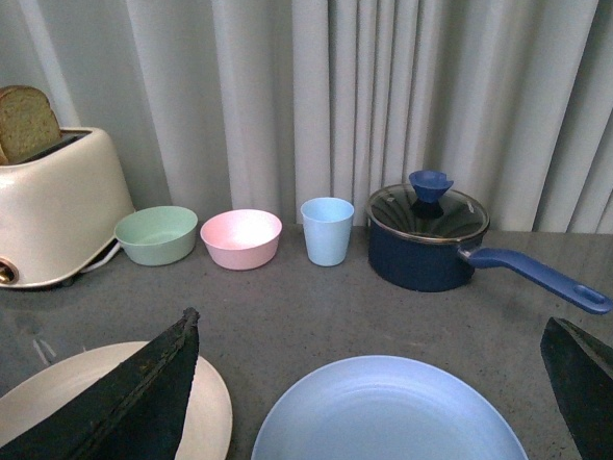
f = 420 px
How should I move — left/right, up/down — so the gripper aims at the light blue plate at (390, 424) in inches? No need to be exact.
Right: 2 inches / down: 11 inches.
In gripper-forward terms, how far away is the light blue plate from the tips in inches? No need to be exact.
~7 inches.
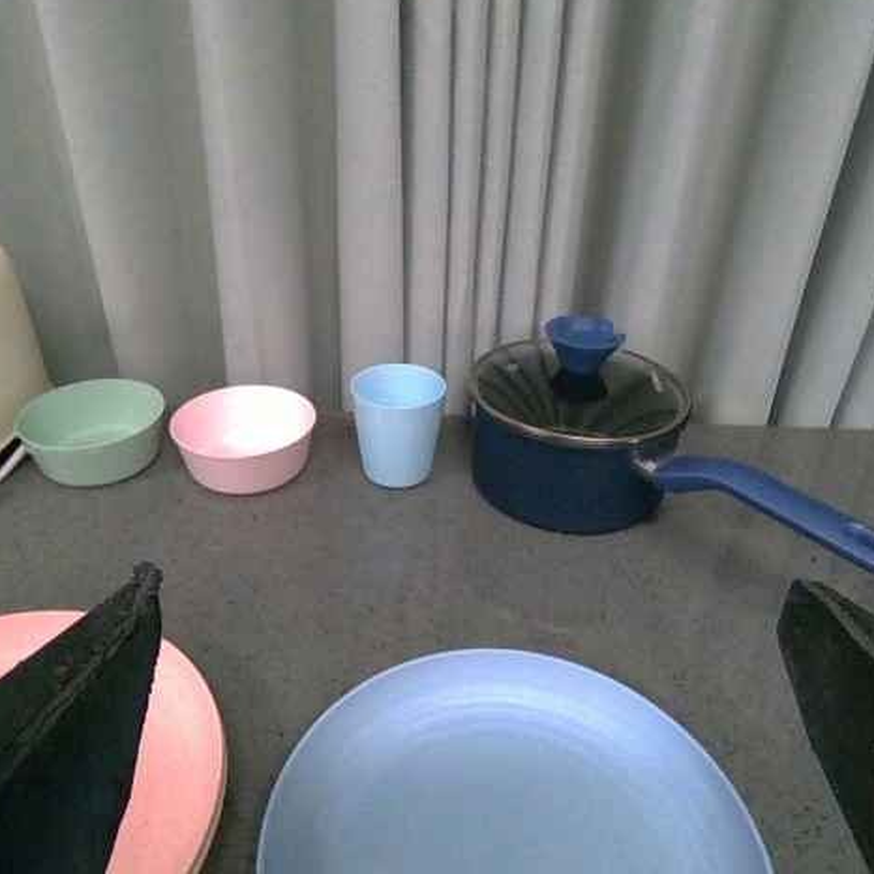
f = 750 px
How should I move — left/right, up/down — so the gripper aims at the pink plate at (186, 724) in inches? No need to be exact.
Left: 5 inches / down: 10 inches.
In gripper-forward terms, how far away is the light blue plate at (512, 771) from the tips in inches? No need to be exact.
~7 inches.
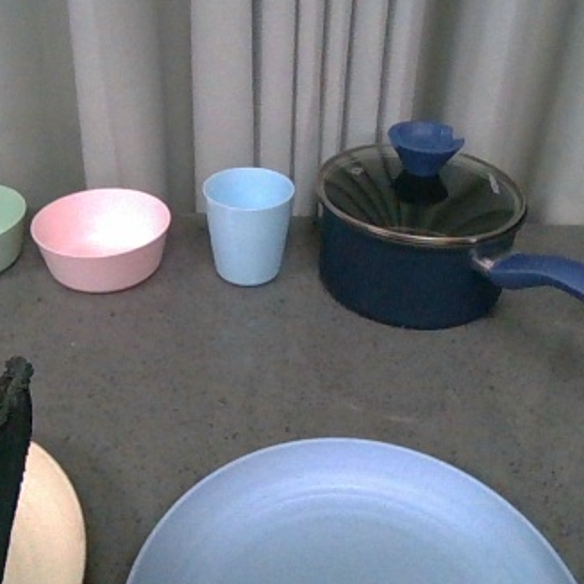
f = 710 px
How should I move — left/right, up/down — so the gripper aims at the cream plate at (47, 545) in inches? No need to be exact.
Left: 5 inches / down: 10 inches.
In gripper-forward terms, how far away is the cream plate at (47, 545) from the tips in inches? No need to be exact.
~6 inches.
